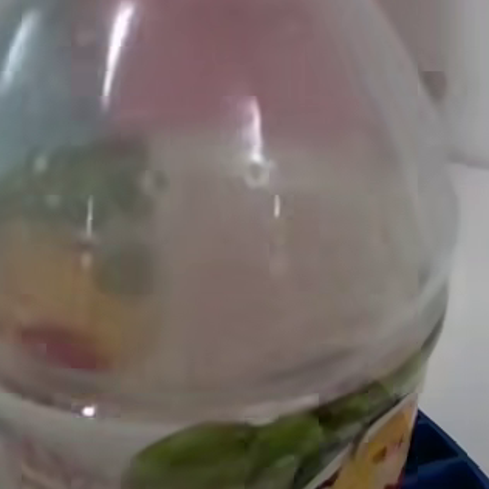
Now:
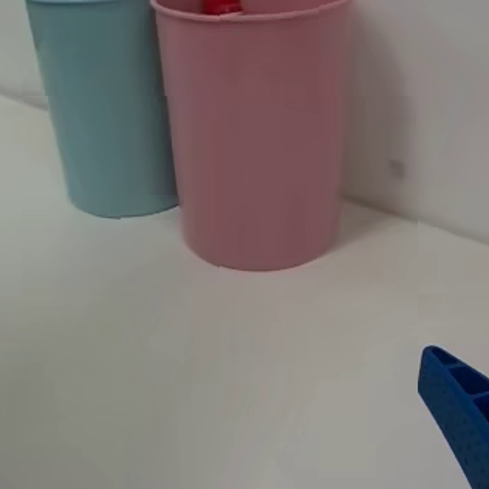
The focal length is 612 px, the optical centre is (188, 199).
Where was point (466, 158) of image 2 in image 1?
out of view
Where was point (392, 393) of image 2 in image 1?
out of view
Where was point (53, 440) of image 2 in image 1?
out of view
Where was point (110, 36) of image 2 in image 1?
out of view
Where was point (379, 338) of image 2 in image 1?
out of view
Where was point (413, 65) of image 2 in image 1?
out of view
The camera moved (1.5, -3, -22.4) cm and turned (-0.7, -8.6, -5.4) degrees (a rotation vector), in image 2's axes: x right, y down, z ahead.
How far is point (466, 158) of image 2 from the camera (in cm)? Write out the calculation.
Match in image 1: out of view, so can't triangulate
Depth by eye ≈ 53.0 cm
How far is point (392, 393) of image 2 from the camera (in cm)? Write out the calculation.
Match in image 1: out of view, so can't triangulate
Depth by eye ≈ 40.9 cm
